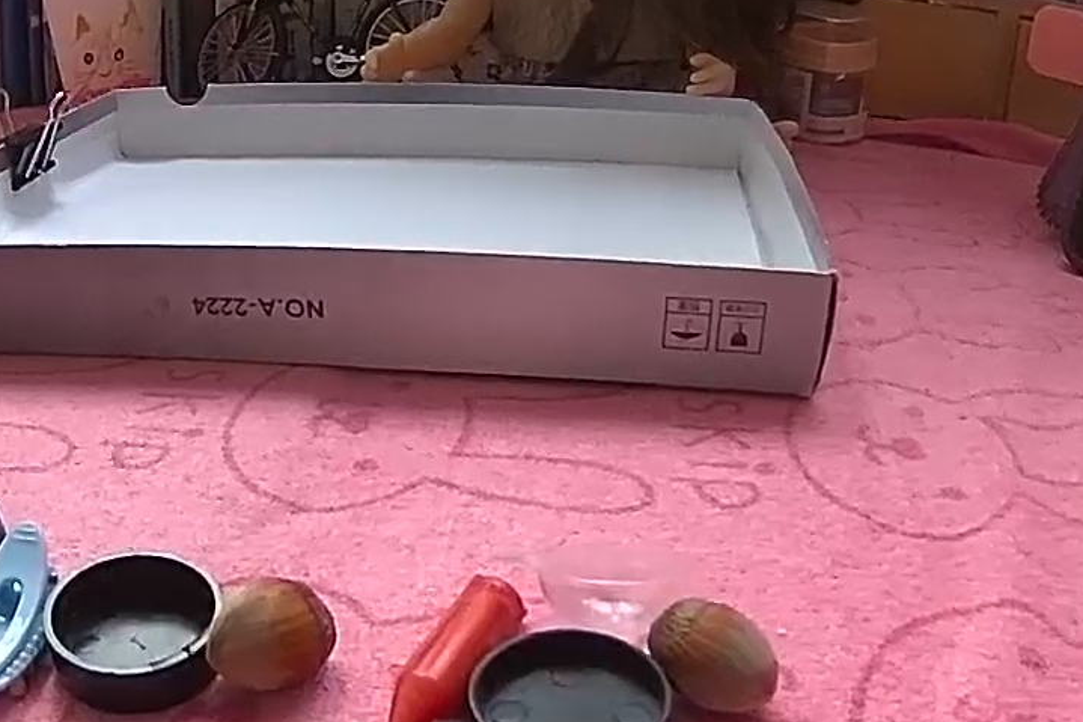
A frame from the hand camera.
Looking from the camera, where would a wedge on the nut at pixel (714,657) stop it from drifting sideways into the small red cap at pixel (451,657), right or left?
A) right
B) left
Answer:
B) left
Does reaching the binder clip with the camera take a longer move than reaching the small red cap at pixel (451,657)?
A) no
B) yes
Answer:
B) yes
A person stands opposite the camera, facing it. Is 'reach right from the binder clip' the right advice for getting the black lid?
A) no
B) yes
Answer:
A) no
A horizontal line sweeps down the photo from the top edge. Which of the binder clip or the small red cap at pixel (451,657) does it touch first?
A) the binder clip
B) the small red cap
Answer:
A) the binder clip
Would it be a mistake to describe the nut at pixel (714,657) as being to the right of the small red cap at pixel (451,657) in this photo?
A) no
B) yes
Answer:
A) no
A list sorted from nearest to farthest from the camera puts the small red cap at pixel (451,657) before the binder clip. Is that order wrong or correct?
A) wrong
B) correct
Answer:
B) correct
